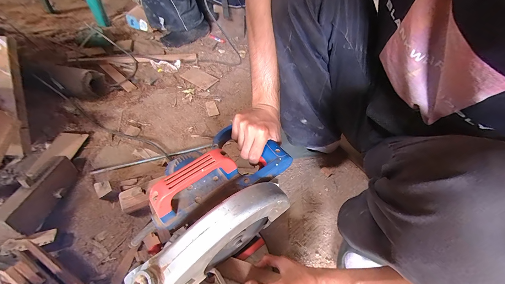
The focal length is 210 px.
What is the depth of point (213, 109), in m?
0.777
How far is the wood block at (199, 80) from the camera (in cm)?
88.9
